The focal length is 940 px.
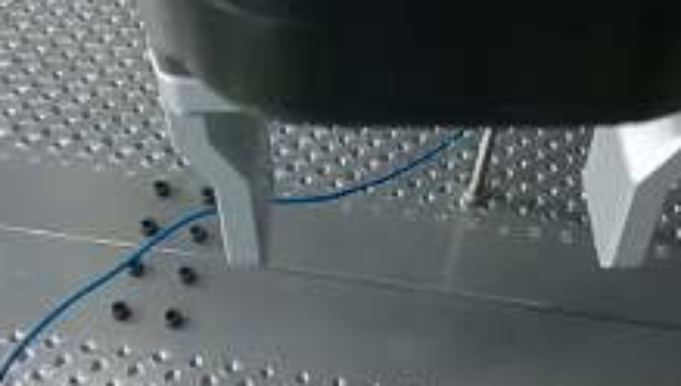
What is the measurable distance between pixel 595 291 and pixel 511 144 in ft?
0.40

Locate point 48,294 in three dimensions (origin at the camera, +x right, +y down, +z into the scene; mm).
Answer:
(-167, 58, 545)

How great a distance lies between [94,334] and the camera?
53.0 centimetres

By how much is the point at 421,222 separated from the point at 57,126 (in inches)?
9.70

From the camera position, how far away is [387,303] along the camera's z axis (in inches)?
21.80

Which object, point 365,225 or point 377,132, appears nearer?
point 365,225

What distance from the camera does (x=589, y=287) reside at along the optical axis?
56.9 centimetres

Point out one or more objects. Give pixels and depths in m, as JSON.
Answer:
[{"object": "post", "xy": [477, 169], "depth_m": 0.587}]

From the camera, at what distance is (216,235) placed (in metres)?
0.57

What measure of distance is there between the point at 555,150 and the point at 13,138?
1.168 ft

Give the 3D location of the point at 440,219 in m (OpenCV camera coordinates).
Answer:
(0.063, 0.017, 0.596)

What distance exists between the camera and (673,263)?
1.916 ft

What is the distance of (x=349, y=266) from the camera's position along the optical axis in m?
0.57

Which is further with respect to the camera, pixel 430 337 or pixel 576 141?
pixel 576 141

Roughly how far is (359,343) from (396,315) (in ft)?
0.10

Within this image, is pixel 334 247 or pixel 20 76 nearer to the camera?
pixel 334 247

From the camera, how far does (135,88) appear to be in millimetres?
649

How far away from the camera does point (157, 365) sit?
1.706 ft
